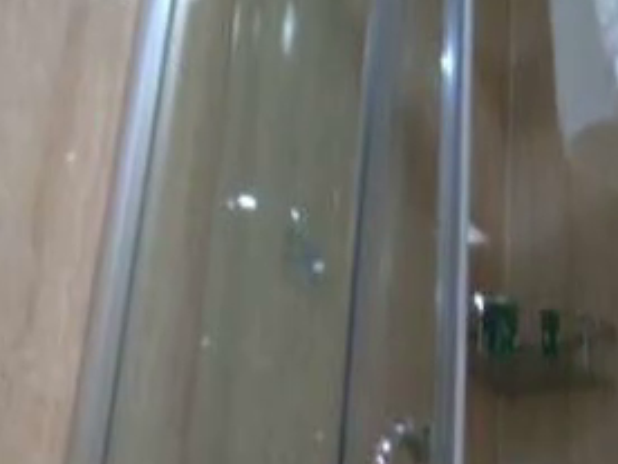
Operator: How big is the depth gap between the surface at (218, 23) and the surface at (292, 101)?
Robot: 16 cm.
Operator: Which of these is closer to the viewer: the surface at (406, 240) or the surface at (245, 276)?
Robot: The surface at (406, 240).
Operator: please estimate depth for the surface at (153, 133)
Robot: 92 cm.
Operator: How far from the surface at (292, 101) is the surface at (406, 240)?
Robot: 26 cm.
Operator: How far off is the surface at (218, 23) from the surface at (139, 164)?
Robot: 18 cm.
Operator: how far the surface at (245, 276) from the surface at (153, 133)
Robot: 22 cm.
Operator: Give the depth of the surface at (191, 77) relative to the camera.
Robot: 94 cm.
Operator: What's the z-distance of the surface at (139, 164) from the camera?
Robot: 90 cm.
